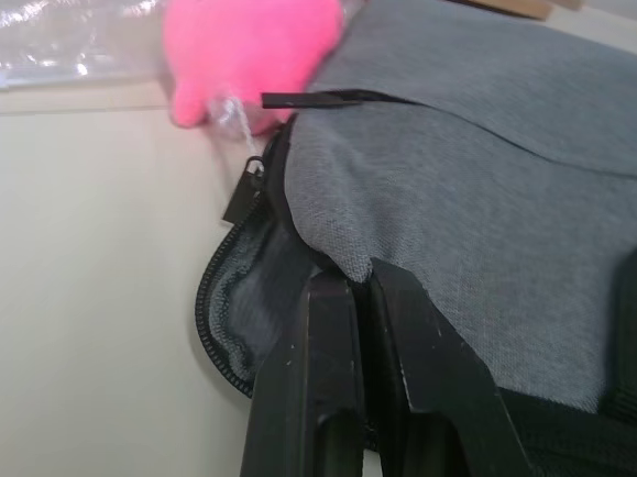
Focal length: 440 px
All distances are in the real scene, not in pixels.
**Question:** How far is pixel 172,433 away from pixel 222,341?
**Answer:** roughly 2.7 cm

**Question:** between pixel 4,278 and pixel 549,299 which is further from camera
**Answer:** pixel 4,278

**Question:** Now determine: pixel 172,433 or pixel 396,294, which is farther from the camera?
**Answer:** pixel 172,433

